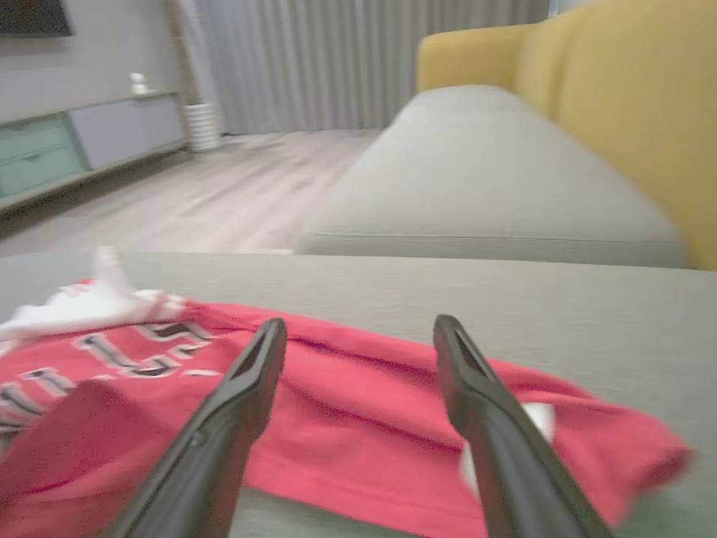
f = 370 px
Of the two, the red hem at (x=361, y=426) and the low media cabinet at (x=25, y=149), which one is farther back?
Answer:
low media cabinet
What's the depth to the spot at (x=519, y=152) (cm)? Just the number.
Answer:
75.6
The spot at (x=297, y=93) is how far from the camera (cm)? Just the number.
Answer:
354.5
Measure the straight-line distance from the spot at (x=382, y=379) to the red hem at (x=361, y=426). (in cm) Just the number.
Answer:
2.7
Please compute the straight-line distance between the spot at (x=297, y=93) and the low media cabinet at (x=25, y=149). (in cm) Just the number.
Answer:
231.8
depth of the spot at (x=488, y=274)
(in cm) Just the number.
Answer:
32.4
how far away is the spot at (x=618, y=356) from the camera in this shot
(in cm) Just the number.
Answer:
21.8
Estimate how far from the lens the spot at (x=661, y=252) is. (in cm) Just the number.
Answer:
46.4
